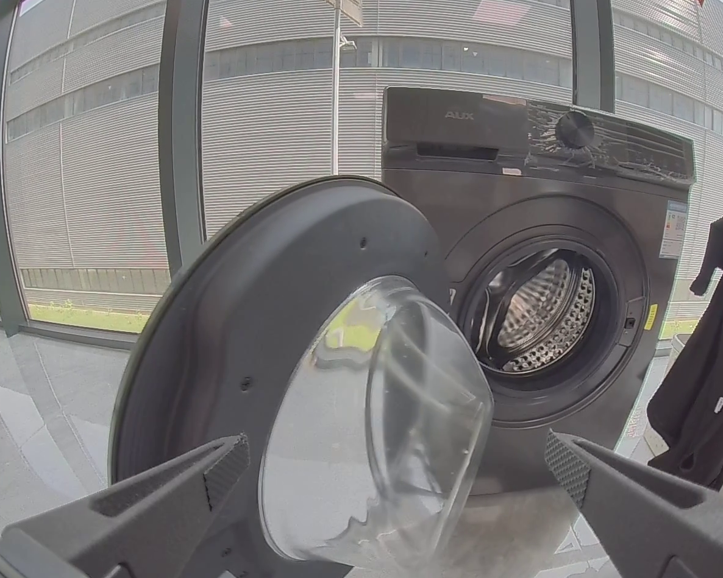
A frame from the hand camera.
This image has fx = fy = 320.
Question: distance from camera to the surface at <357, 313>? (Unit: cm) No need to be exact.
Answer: 24

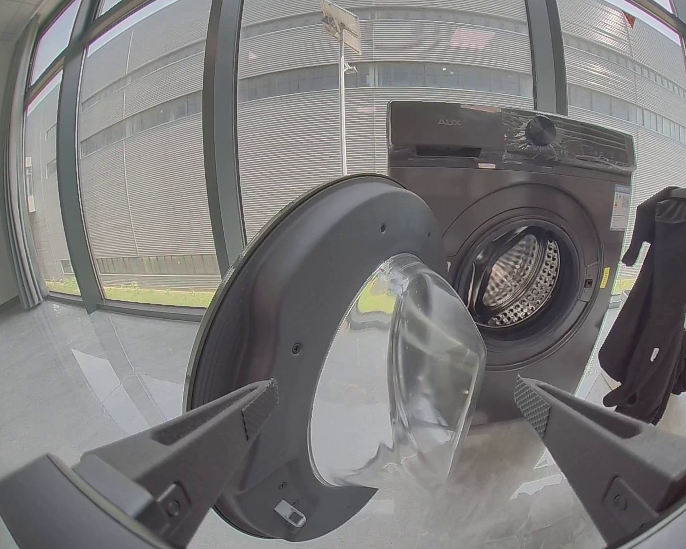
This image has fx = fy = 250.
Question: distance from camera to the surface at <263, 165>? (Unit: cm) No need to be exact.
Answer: 113

